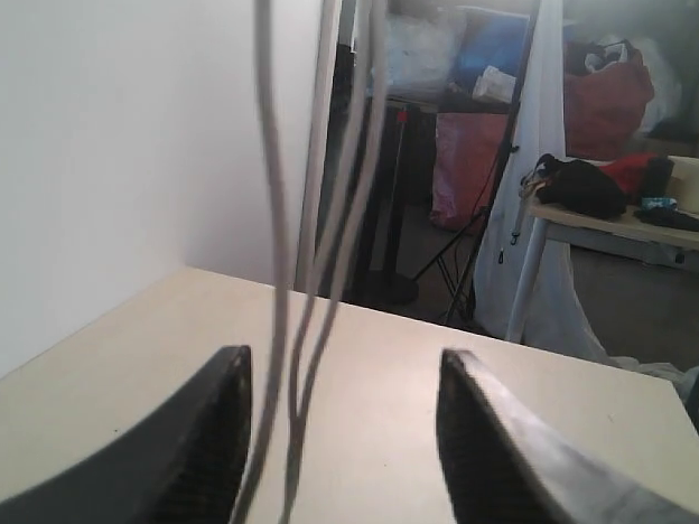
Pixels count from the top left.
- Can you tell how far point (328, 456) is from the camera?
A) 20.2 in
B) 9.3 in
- A
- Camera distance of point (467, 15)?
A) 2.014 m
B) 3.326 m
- B
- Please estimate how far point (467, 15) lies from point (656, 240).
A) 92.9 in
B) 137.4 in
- A
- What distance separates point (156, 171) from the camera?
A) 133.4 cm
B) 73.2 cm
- B
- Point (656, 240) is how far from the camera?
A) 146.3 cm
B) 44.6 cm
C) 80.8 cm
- A
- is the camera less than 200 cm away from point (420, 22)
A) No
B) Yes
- A
